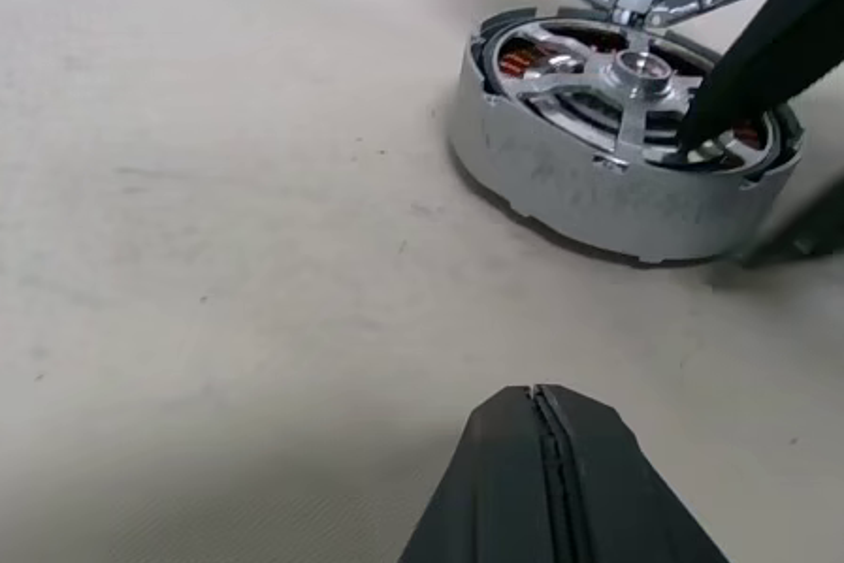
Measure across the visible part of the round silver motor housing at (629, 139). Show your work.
Actual span ≈ 7.7 cm
Opposite edges: (458, 91), (784, 184)
Span in the image = √((784 − 458)² + (184 − 91)²) = 339 px
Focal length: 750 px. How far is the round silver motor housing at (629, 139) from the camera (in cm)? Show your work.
Depth = focal length × actual span ÷ span in the image = 750 × 7.7 ÷ 339 = 17.0 cm
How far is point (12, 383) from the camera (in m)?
0.113
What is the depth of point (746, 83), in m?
0.156
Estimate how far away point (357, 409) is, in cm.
12.2
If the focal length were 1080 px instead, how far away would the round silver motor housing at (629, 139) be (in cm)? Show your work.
Depth = focal length × actual span ÷ span in the image = 1080 × 7.7 ÷ 339 = 24.5 cm
